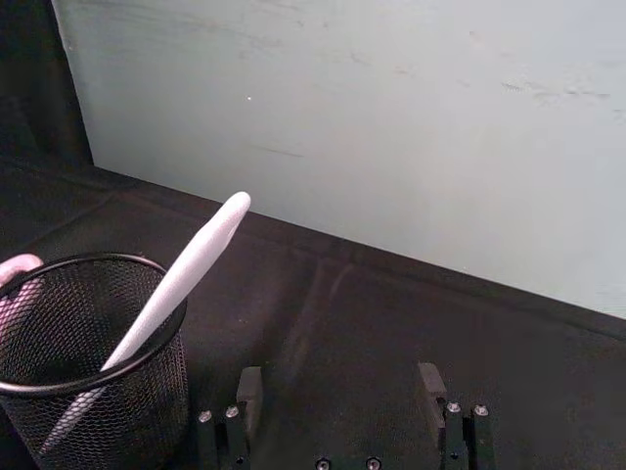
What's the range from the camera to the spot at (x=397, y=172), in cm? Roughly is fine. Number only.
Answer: 68
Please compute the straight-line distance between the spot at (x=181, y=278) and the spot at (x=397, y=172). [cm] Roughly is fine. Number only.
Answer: 60
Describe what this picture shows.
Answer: A black mesh cup with a long white utensil-like object and a pinkish item at its left edge sits on black cloth, with a pale grey-green panel behind and dark gripper jaws at the bottom.
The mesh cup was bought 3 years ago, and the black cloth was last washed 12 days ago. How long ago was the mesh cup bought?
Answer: The mesh cup was bought 3 years ago.
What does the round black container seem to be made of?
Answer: It seems to be made of metal wire mesh.
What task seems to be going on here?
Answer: A robot or hand-held gripper seems to be working near a holder, perhaps to put an item in it or take one out.
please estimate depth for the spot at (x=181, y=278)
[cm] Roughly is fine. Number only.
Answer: 13
